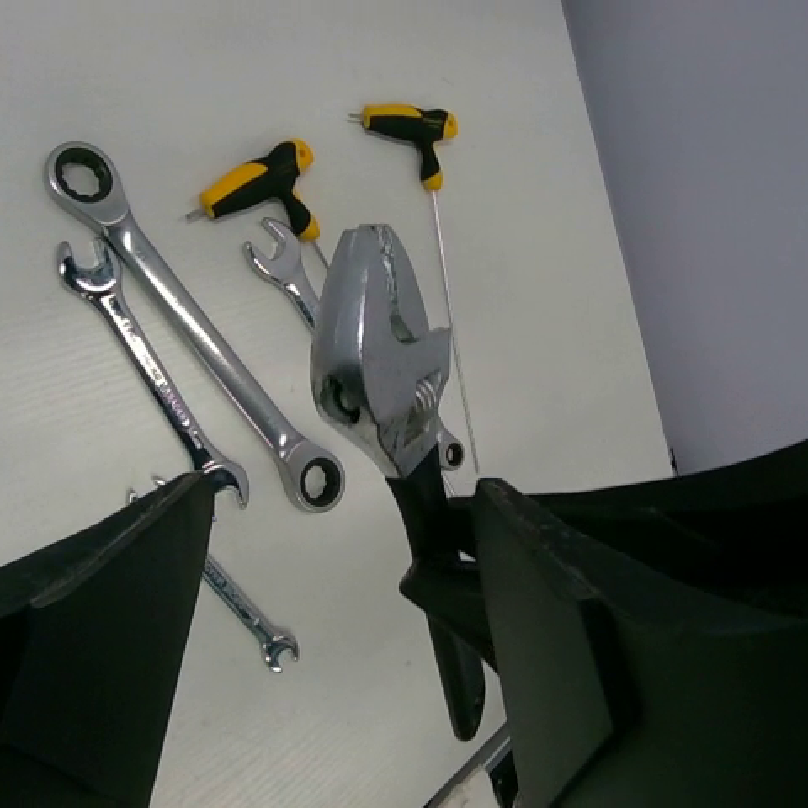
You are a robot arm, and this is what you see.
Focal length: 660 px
Q: Calling sorted(objects, key=lambda o: o.y) on pixel coordinates with y pointing down, which is last, the ratchet spanner or the hex keys at x=258, y=177?
A: The ratchet spanner.
Q: Swiping the ratchet spanner toward the gripper: left or right, from the camera's view?
A: Right.
Q: Turn the image upside down: which of the hex keys at x=258, y=177 or the ratchet spanner would now appear higher?
A: The ratchet spanner.
